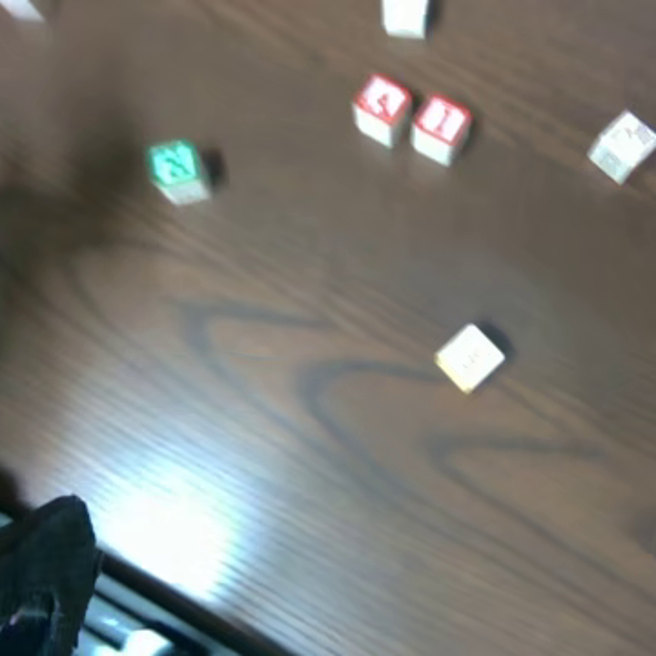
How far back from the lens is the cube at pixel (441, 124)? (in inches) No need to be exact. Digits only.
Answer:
16
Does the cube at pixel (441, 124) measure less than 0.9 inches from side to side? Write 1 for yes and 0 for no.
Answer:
0
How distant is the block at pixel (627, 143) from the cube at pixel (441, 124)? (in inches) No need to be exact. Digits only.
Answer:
5
